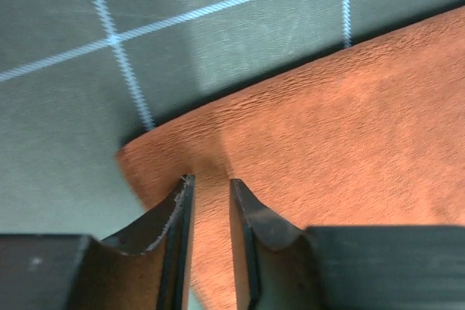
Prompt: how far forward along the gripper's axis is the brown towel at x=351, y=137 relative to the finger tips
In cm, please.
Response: about 3.2 cm

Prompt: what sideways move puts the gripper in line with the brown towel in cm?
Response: 7.9 cm right

